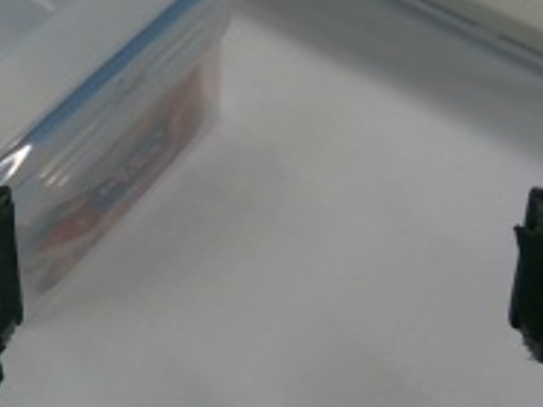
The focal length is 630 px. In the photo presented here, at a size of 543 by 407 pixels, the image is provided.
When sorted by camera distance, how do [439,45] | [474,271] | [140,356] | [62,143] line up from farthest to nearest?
[439,45] → [474,271] → [140,356] → [62,143]

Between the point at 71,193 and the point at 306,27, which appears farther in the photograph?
the point at 306,27

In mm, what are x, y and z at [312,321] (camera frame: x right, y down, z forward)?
(11, 34, 188)

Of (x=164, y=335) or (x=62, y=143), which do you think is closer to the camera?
(x=62, y=143)

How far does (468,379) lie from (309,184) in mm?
76

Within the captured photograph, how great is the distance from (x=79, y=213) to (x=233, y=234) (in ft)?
0.164

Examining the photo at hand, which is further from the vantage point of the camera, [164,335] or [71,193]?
[164,335]

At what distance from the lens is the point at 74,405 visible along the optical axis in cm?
17.0

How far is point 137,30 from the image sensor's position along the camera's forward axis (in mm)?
155

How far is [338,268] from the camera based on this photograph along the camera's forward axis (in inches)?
7.81

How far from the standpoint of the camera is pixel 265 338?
0.605 feet

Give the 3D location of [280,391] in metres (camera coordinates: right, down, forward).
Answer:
(0.002, 0.052, 0.177)

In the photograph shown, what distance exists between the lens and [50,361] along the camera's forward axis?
0.578 ft

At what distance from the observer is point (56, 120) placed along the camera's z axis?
13.9cm

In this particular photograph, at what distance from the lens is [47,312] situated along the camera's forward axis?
0.184 m

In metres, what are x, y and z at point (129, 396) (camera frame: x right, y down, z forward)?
(-0.039, 0.053, 0.173)

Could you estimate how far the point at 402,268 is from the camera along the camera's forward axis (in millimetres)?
200

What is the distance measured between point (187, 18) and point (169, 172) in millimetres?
66

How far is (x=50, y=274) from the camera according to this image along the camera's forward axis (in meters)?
0.182

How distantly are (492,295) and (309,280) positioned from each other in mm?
55

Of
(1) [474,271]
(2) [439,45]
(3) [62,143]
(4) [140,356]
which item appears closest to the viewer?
(3) [62,143]

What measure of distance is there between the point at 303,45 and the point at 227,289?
0.108 meters
